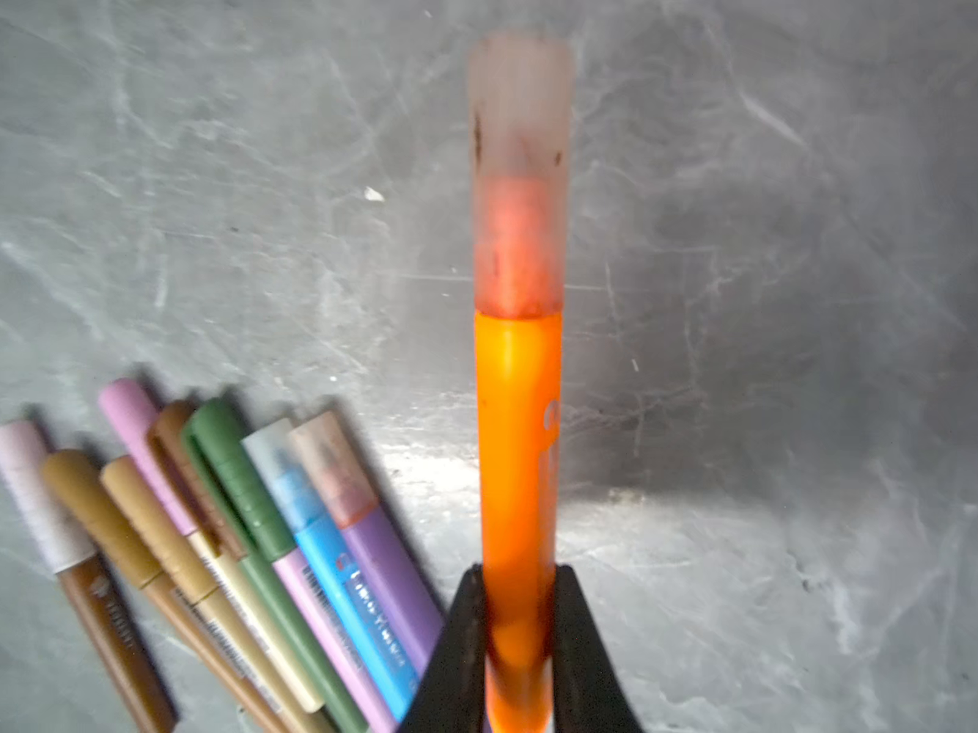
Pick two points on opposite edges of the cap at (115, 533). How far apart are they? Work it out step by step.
Physical size ≈ 5.8 cm
Endpoints: (53, 453), (152, 580)
Apparent size = sqrt((152 - 53)^2 + (580 - 453)^2) = 161 px
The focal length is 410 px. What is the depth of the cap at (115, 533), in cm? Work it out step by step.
Depth = focal length * physical size / apparent size = 410 * 5.8 / 161 = 14.8 cm
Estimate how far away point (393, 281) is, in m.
0.139
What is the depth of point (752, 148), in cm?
12.0
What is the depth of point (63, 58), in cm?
14.3
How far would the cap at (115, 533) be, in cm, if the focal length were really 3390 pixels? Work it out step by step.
Depth = focal length * physical size / apparent size = 3390 * 5.8 / 161 = 122.1 cm
